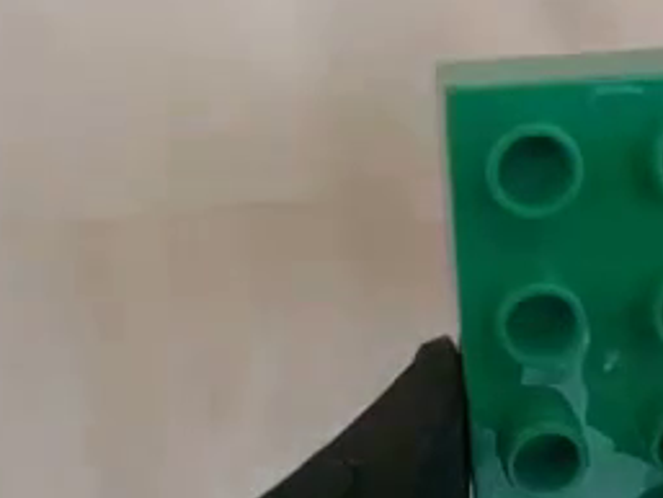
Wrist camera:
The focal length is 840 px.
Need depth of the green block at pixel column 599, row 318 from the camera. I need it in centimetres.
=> 8.3 centimetres
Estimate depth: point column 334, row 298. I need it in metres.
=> 0.163 metres
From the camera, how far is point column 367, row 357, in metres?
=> 0.166 metres
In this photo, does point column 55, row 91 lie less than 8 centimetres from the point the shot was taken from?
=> nope
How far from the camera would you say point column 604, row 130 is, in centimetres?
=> 7.6 centimetres
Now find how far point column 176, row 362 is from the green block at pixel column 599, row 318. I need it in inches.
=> 3.8 inches
